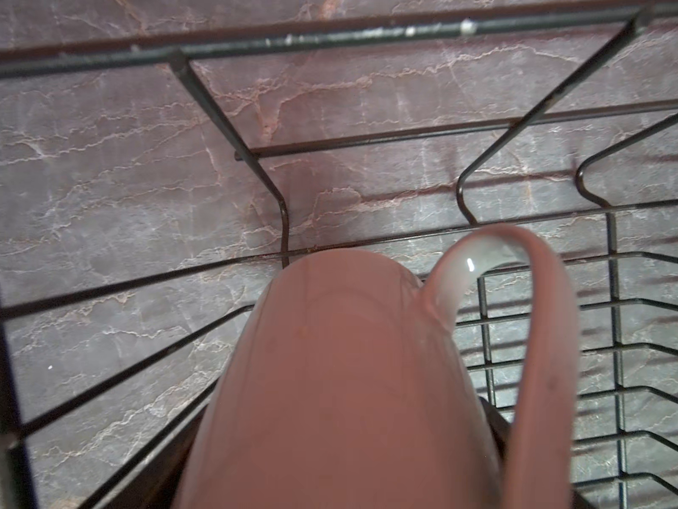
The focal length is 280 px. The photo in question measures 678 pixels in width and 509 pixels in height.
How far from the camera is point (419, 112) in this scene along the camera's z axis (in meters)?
0.179

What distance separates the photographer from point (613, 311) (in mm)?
191

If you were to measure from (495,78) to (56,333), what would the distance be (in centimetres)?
31.2

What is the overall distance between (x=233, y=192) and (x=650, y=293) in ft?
0.931

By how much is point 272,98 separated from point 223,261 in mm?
99

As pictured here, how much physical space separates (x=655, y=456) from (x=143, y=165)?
389mm

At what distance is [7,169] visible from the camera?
6.82 inches

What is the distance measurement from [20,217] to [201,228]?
0.352 feet

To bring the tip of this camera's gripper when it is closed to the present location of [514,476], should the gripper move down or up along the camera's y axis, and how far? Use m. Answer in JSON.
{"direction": "up", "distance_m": 0.018}

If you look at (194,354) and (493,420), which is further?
(194,354)

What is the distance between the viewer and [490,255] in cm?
7.4

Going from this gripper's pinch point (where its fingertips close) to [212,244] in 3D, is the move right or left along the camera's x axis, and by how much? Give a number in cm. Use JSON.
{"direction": "left", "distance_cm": 8.0}

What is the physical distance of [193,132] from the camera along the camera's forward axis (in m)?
0.176

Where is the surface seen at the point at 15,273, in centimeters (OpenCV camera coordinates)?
(-19.7, 1.1, 17.7)

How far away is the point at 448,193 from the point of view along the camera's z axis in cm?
18.2

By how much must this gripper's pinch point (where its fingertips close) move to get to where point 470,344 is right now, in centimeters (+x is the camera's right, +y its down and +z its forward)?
(8.7, 0.5, 9.4)

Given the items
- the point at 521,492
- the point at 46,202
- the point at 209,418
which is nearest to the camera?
the point at 521,492

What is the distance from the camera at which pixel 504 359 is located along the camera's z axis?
190mm

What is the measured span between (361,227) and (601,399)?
0.199 meters

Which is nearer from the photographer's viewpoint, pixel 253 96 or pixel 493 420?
pixel 493 420

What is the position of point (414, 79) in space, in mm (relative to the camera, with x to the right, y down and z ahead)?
(47, -102, 177)

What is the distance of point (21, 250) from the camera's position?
0.578 feet

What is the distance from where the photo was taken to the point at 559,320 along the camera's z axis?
5.3 centimetres

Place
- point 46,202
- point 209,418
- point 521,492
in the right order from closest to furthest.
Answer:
point 521,492, point 209,418, point 46,202

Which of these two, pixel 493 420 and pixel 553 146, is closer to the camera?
pixel 493 420

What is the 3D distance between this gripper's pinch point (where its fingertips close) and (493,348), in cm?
14.0

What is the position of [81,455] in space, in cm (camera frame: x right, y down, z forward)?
(-16.3, 11.9, 18.4)
